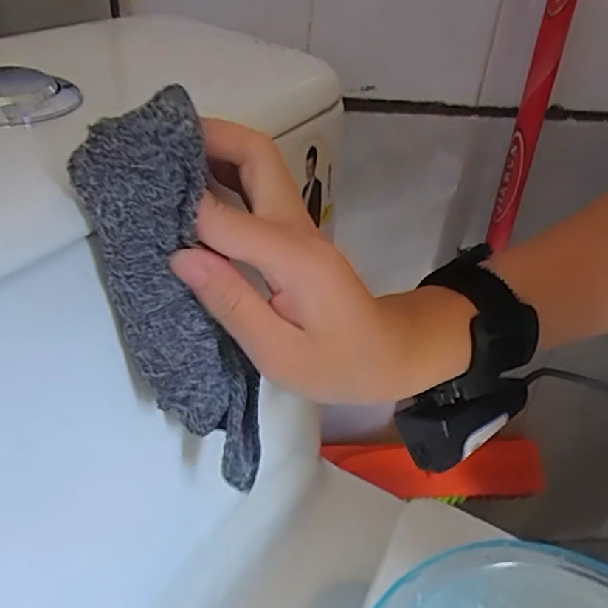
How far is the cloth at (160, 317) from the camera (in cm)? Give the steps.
Opposite edges: (149, 99), (242, 492)
Physical span: about 16.0 cm
Span in pixels = sqrt((242 - 149)^2 + (492 - 99)^2) = 404 px
Focal length: about 580 px
Distance = focal length * physical span / span in pixels = 580 * 16.0 / 404 = 23.0 cm
